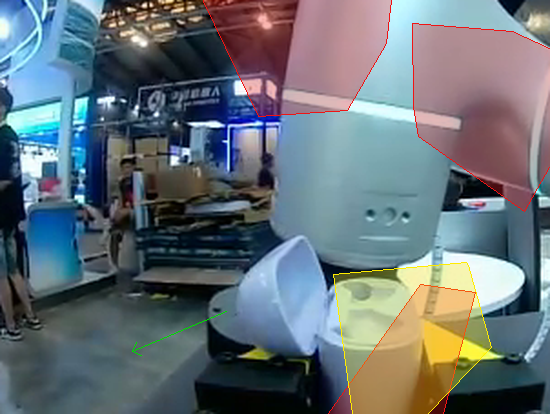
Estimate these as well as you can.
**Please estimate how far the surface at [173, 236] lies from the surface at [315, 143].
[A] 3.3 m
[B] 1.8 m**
A

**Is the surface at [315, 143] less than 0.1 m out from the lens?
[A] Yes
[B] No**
B

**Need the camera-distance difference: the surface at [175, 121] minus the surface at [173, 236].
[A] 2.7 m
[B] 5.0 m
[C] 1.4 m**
A

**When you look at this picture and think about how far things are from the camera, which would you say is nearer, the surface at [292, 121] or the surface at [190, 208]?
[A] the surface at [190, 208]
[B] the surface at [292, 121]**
B

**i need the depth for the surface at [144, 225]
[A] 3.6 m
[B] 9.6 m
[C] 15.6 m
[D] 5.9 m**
A

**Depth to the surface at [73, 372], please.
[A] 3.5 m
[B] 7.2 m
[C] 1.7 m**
C

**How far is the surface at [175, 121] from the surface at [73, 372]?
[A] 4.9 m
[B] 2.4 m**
A

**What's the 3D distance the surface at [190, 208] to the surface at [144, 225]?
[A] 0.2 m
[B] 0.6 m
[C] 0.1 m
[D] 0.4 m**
B

